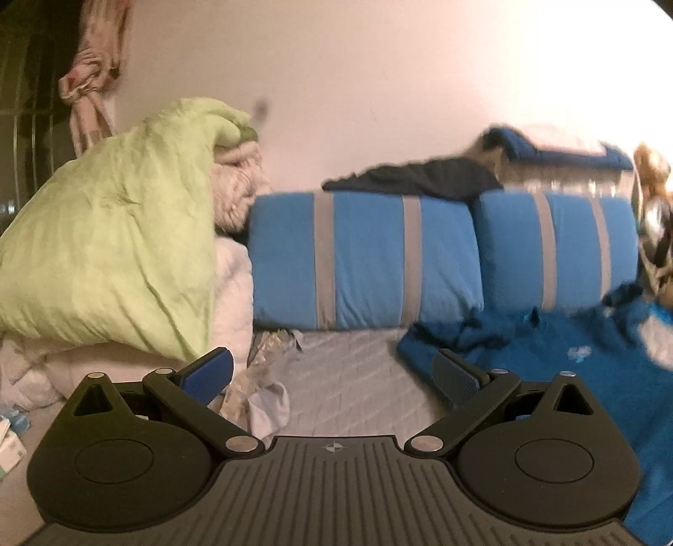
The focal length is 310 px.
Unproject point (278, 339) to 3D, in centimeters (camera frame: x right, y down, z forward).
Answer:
(-11.9, 12.6, 66.5)

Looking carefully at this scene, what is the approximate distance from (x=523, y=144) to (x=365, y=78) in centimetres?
53.7

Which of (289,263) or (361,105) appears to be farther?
(361,105)

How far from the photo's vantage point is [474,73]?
80.8 cm

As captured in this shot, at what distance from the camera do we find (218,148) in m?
0.682

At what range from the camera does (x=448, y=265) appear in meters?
0.676

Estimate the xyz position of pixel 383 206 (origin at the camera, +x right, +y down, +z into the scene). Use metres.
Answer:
(0.112, -0.169, 0.688)

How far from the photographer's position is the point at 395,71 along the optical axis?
84.4 centimetres

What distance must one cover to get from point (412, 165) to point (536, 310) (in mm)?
495

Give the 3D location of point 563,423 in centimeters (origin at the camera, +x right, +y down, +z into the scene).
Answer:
(5.7, 3.5, 5.6)

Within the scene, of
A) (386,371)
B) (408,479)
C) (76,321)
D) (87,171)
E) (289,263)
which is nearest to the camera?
(408,479)

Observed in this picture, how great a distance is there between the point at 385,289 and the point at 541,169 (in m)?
0.597

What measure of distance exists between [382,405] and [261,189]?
0.675 metres

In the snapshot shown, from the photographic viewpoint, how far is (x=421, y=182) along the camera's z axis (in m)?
0.711

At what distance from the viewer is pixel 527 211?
2.155 ft

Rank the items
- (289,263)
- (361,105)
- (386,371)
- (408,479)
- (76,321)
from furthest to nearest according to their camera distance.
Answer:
(361,105) → (289,263) → (386,371) → (76,321) → (408,479)

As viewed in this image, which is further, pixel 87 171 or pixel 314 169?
pixel 314 169

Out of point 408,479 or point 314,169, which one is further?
point 314,169

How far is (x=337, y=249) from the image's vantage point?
67.4 cm

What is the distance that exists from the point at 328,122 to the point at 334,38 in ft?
1.054

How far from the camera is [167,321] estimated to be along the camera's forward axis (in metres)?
0.347

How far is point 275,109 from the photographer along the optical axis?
3.026ft

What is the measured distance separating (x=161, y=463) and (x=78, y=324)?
0.361 meters
